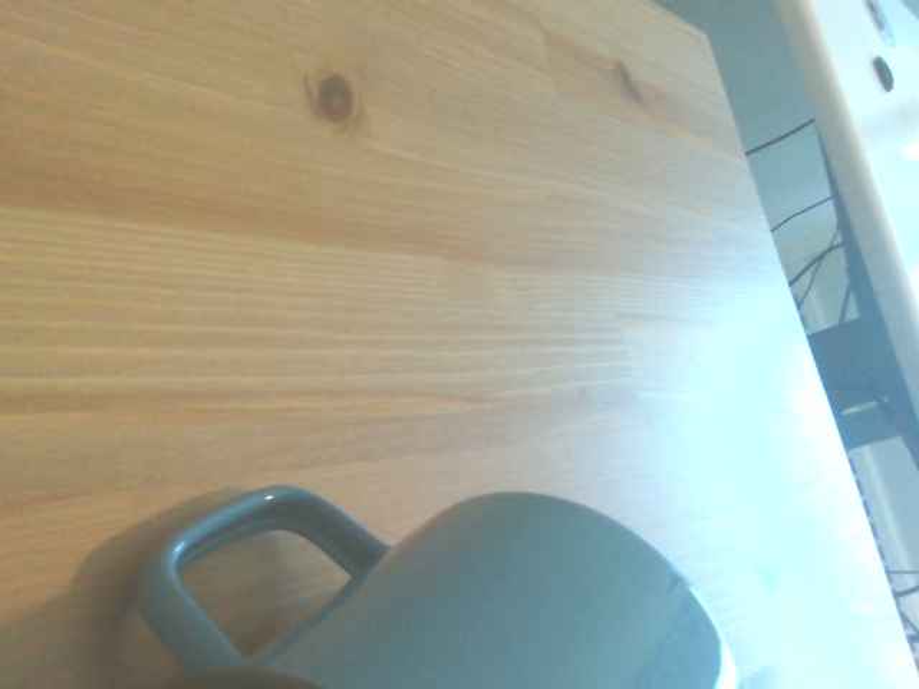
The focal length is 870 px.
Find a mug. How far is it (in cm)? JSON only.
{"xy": [519, 589], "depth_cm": 14.1}
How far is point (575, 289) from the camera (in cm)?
31.5
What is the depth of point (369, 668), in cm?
12.1
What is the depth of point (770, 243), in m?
0.473
